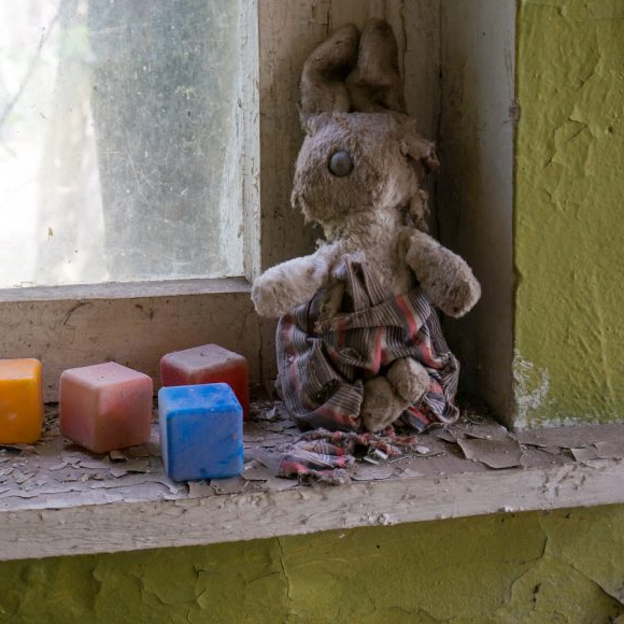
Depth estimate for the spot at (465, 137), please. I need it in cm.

~71.6 cm.

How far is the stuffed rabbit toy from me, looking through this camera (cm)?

~67.5 cm.

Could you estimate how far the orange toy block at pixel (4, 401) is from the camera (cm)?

~68.6 cm.

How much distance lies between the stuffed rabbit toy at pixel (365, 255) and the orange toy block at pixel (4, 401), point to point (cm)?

~21.3 cm.

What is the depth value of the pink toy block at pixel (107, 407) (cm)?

~67.5 cm.

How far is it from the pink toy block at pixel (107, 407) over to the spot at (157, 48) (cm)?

~22.8 cm.

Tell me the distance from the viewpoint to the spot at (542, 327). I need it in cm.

~67.6 cm.

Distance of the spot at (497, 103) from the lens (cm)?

~67.8 cm.

